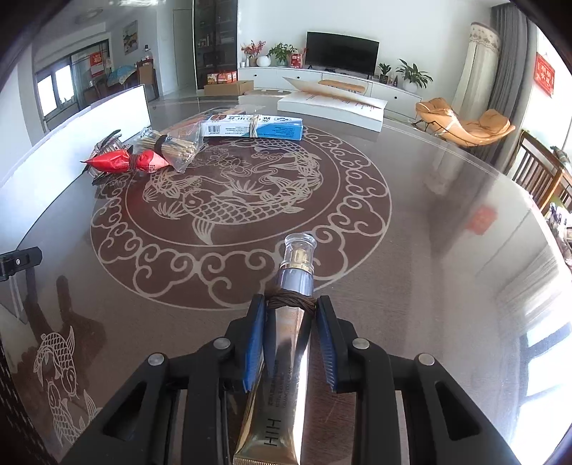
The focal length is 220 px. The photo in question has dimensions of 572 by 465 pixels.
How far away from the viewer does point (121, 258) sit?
142 mm

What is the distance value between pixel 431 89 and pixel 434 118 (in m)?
1.115

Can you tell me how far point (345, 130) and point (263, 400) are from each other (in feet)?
1.197

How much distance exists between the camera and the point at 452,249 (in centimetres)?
16.5

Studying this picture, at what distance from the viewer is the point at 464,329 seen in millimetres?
116

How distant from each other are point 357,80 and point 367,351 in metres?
2.890

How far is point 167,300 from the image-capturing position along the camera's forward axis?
0.126m

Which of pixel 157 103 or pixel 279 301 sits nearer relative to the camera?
pixel 279 301

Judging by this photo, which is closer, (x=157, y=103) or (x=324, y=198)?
(x=324, y=198)

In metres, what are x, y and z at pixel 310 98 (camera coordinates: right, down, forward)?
(0.041, -0.291, 0.367)

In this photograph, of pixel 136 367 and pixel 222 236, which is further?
pixel 222 236

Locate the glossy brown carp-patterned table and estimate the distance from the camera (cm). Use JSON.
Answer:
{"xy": [429, 250], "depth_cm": 16.2}

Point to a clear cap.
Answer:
(300, 253)

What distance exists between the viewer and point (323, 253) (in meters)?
0.156

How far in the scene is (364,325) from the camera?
122 mm

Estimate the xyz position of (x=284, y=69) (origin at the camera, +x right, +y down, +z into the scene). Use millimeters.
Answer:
(-78, -2272, 2190)

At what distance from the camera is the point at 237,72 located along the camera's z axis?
235.9 centimetres

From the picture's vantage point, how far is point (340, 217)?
181 millimetres

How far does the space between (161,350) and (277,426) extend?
0.261 feet
